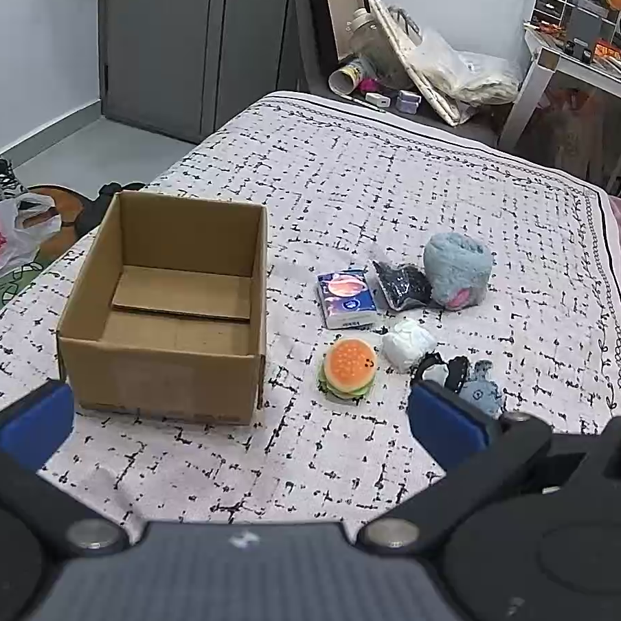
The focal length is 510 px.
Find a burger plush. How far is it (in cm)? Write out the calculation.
Location: (348, 368)
Endpoints: (322, 361), (375, 376)
Apparent span = √((375 − 322)² + (376 − 361)²) = 55 px
Real span ≈ 5.1 cm
Depth = focal length × real span / apparent span = 510 × 5.1 / 55 = 47.3 cm
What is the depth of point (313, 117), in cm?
91.2
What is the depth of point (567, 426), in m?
0.420
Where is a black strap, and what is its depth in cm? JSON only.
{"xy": [457, 374], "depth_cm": 43.4}
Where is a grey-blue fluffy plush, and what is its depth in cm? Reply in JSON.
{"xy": [457, 270], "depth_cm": 50.3}
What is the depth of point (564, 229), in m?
0.697
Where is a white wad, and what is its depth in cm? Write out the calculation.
Location: (409, 344)
Endpoints: (386, 361), (424, 328)
Apparent span = √((424 − 386)² + (361 − 328)²) = 50 px
Real span ≈ 4.9 cm
Depth = focal length × real span / apparent span = 510 × 4.9 / 50 = 50.0 cm
